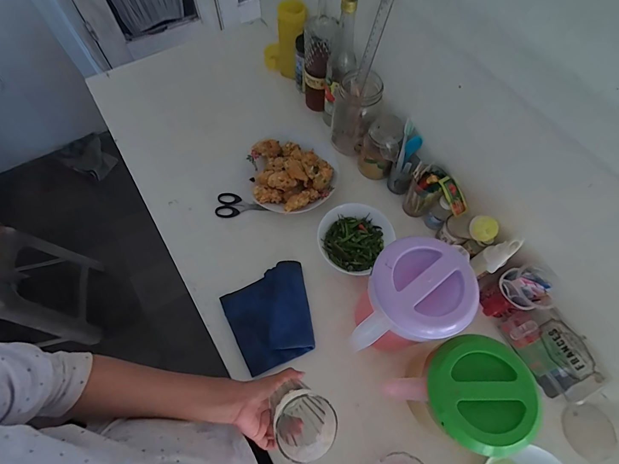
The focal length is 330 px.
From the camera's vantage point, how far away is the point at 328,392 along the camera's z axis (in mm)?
516

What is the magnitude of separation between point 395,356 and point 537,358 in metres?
0.250

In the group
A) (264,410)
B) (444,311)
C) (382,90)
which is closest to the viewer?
(444,311)

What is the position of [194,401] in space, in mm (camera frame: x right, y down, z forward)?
(-142, 209, 405)

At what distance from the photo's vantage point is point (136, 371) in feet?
1.284

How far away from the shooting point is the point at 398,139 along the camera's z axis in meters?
0.633

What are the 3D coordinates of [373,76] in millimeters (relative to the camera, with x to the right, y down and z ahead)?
(122, -294, 621)

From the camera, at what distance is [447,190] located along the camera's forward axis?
592mm

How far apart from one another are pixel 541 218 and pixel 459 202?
17.5 cm

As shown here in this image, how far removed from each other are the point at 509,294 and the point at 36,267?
154.7 centimetres

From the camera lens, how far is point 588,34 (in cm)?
50.6

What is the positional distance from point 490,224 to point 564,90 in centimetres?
25.7

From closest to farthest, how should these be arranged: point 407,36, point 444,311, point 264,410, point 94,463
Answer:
1. point 94,463
2. point 444,311
3. point 264,410
4. point 407,36

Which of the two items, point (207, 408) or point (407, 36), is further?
point (407, 36)

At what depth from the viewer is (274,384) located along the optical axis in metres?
0.470

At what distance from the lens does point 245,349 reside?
554 millimetres

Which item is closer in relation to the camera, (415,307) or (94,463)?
(94,463)

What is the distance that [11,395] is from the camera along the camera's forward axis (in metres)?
0.257

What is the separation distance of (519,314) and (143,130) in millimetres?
1141

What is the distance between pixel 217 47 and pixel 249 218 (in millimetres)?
560

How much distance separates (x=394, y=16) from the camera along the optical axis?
21.28 inches

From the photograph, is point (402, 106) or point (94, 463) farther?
point (402, 106)

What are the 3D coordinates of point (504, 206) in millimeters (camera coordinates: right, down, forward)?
(385, -50, 646)
